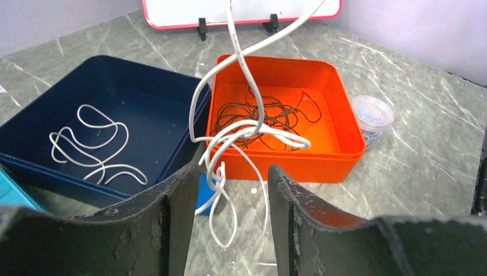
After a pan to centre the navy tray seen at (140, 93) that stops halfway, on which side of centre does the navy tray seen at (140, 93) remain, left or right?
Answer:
Left.
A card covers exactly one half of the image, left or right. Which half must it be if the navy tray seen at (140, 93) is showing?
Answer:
Right.
